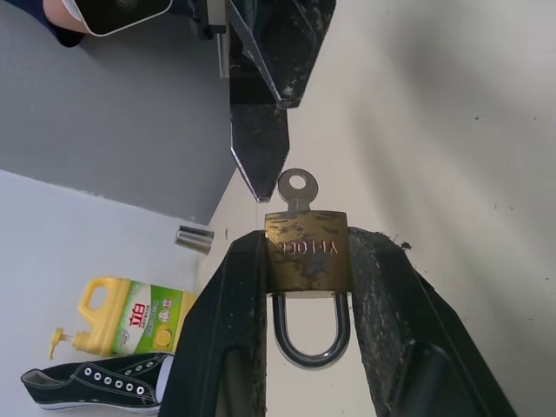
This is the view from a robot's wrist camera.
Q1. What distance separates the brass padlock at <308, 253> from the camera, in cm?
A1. 9 centimetres.

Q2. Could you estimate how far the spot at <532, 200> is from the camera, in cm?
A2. 12 centimetres.

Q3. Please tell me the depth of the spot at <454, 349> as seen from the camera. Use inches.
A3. 2 inches.

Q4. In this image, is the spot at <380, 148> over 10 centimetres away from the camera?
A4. Yes.

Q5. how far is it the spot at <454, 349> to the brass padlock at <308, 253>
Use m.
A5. 0.04 metres.

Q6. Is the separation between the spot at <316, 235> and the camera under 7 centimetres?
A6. No.

